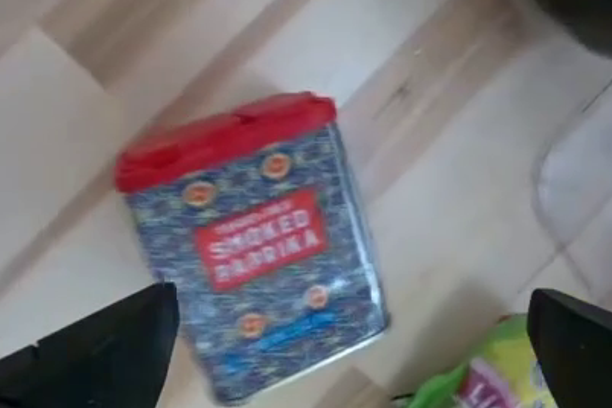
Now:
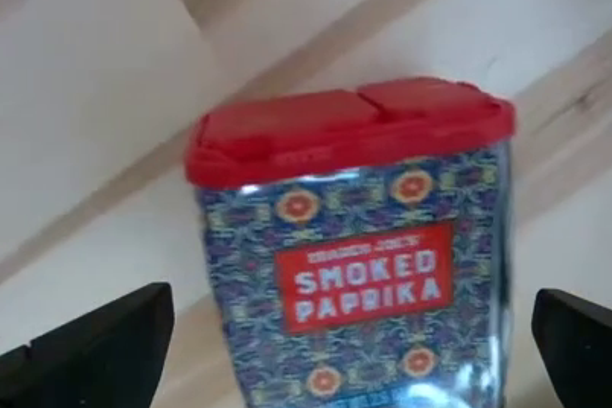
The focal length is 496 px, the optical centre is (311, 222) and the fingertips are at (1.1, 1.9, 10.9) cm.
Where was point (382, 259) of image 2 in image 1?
[269, 222]
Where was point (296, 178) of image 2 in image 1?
[193, 173]
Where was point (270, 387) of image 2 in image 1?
[212, 337]
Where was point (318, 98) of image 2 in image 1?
[204, 123]
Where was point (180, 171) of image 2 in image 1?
[112, 190]
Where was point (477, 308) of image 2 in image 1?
[347, 246]
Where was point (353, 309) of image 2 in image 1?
[258, 264]
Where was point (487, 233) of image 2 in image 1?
[338, 189]
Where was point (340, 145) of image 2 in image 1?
[219, 144]
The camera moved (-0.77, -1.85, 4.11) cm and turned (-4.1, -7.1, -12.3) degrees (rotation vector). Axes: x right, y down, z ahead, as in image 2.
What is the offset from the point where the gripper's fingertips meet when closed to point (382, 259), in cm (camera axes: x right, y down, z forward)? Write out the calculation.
Same point in image 1: (269, 222)
Lens distortion: small
Without the rotation = (269, 222) rotated by (4.1, 7.1, 12.3) degrees = (335, 184)
Disparity in y = 184 - 259 = -75 px
Pixels from centre = 184 - 222 = -38 px
Depth = (focal length * move down - pixels from centre * move ahead) / disparity = (496 * (-1.85) - (-38) * 4.11) / (-75) = (-917.6 - (-156.18)) / (-75) = -761.42 / (-75) = 10.2 cm
Right of the camera = (x - centre x) * depth / focal length = (382 - 311) * 10.2 / 496 = 1.5 cm
Down from the camera = (y - centre y) * depth / focal length = (259 - 222) * 10.2 / 496 = 0.8 cm
Offset = (right, down, depth) - fingertips = (1.5, 0.8, 10.2) - (1.1, 1.9, 10.9) = (0.4, -1.1, -0.7) cm
Between the fingers? maybe
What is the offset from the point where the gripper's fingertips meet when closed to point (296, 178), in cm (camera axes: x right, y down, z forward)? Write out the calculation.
Same point in image 1: (193, 173)
Lens distortion: small
Without the rotation = (193, 173) rotated by (4.1, 7.1, 12.3) degrees = (272, 121)
Disparity in y = 121 - 178 = -57 px
Pixels from centre = 121 - 222 = -101 px
Depth = (focal length * move down - pixels from centre * move ahead) / disparity = (496 * (-1.85) - (-101) * 4.11) / (-57) = (-917.6 - (-415.11)) / (-57) = -502.49 / (-57) = 8.8 cm
Right of the camera = (x - centre x) * depth / focal length = (296 - 311) * 8.8 / 496 = -0.3 cm
Down from the camera = (y - centre y) * depth / focal length = (178 - 222) * 8.8 / 496 = -0.8 cm
Offset = (right, down, depth) - fingertips = (-0.3, -0.8, 8.8) - (1.1, 1.9, 10.9) = (-1.4, -2.7, -2.1) cm
Between the fingers? no
